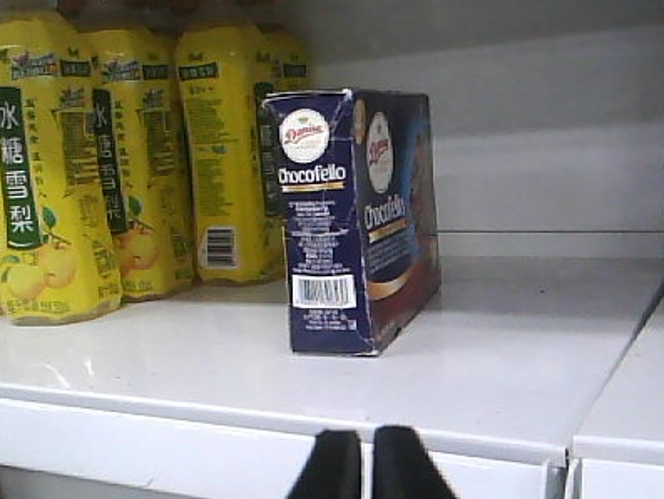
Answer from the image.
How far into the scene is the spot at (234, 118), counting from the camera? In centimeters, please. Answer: around 56.0 centimeters
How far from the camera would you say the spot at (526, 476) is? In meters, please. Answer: around 0.257 meters
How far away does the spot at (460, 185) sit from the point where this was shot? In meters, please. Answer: around 0.624 meters
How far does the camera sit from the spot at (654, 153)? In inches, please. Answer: around 21.8 inches
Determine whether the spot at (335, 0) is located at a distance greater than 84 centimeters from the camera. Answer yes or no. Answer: no
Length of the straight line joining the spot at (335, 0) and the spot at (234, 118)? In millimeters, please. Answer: around 150 millimeters
